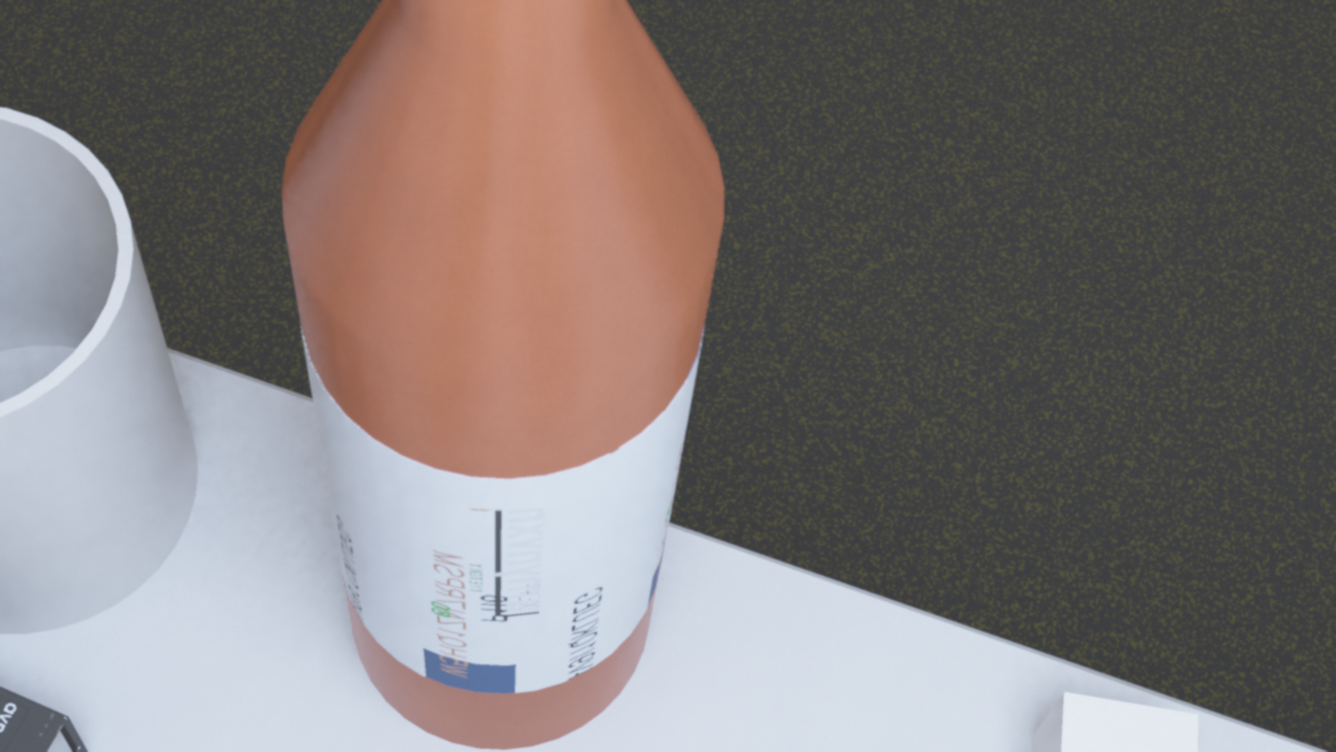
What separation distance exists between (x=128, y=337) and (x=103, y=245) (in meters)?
0.048

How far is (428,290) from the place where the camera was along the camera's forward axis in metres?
0.310

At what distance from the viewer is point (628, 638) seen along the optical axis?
458 mm

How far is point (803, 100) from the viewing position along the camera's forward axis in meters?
1.550

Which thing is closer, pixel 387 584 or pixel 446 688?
pixel 387 584

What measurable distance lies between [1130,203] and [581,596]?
3.912ft

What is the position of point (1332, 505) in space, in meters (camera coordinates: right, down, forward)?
(0.477, 0.093, 1.408)

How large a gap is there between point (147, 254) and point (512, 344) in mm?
1177

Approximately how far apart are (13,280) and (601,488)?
20.3 cm

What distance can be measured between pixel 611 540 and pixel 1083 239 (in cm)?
117.0

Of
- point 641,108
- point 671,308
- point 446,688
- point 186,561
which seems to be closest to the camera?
point 641,108

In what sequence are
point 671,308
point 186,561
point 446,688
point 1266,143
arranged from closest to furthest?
point 671,308, point 446,688, point 186,561, point 1266,143

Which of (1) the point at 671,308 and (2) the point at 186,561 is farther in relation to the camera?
(2) the point at 186,561

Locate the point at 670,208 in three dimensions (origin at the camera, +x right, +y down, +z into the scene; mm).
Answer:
(0, -27, 318)

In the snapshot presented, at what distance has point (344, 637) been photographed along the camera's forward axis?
492mm

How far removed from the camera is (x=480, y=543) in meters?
0.375

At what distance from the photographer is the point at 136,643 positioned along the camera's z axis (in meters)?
0.487

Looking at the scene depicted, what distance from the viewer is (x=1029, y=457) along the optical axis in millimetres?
1408

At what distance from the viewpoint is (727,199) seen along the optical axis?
1498mm

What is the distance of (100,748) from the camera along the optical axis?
47.4 centimetres

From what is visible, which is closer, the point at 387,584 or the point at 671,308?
the point at 671,308

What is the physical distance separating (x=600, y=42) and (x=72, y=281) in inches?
9.60

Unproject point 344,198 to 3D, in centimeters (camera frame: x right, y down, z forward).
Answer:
(-5.1, -2.8, 31.2)
